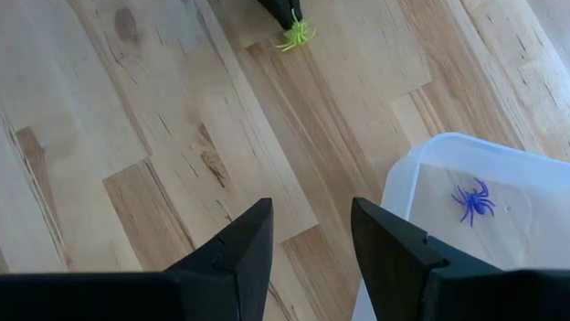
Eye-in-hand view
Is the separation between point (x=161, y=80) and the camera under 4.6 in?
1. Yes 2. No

2. No

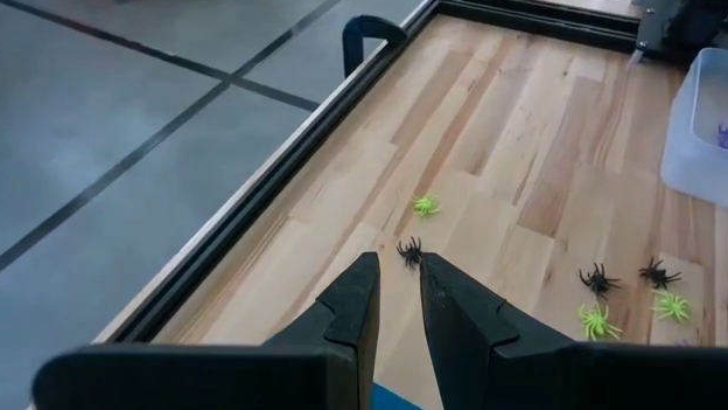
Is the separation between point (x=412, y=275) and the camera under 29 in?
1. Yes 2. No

1. Yes

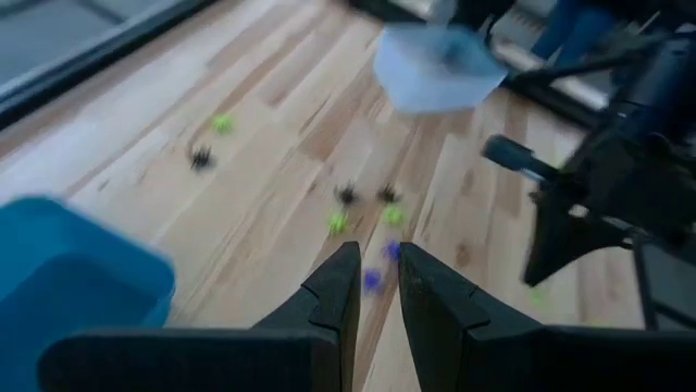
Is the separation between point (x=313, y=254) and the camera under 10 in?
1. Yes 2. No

2. No

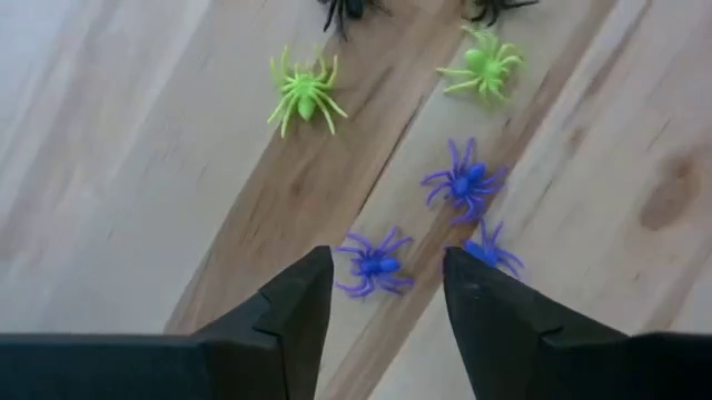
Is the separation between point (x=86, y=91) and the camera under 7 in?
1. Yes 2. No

1. Yes

